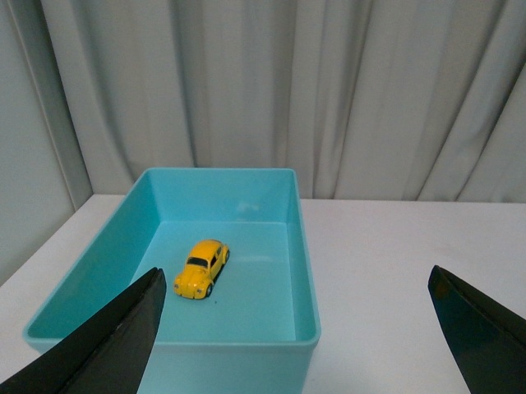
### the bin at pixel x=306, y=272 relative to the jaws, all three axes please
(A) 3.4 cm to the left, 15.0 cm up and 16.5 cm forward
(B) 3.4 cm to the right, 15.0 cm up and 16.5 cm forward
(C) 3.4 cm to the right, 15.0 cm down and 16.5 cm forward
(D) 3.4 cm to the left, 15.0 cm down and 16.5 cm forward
C

